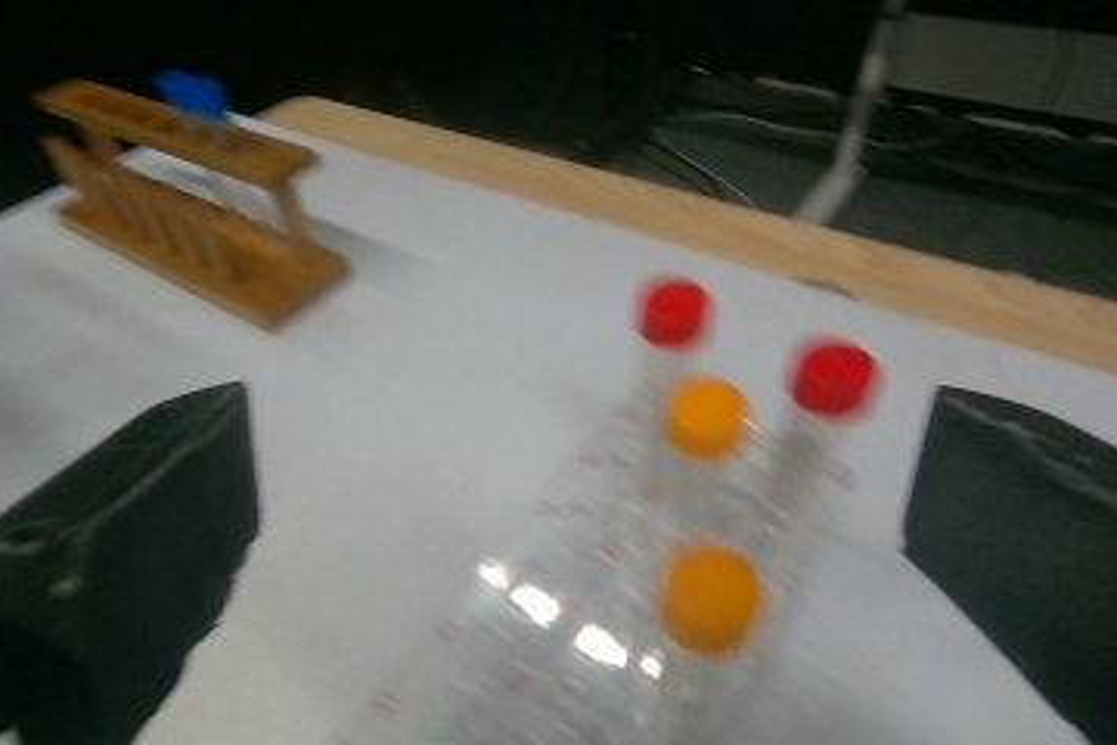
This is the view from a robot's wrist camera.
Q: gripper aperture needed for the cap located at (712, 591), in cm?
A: 2.0 cm
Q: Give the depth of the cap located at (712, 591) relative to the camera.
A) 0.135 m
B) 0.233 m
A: A
